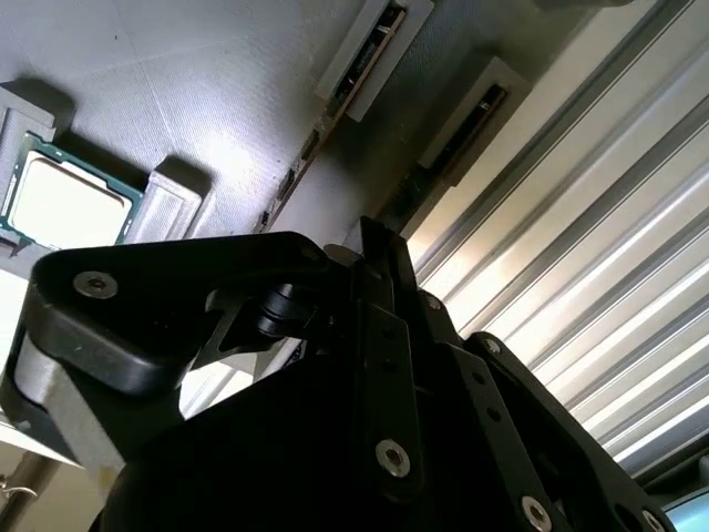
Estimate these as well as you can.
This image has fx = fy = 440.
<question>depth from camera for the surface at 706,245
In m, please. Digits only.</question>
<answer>0.183</answer>
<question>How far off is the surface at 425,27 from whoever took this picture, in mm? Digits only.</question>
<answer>131</answer>
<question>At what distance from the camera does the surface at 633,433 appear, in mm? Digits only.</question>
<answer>241</answer>
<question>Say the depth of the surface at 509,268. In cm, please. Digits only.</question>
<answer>18.3</answer>
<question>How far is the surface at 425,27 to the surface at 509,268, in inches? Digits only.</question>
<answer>3.9</answer>
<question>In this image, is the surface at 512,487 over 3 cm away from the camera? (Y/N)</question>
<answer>Y</answer>
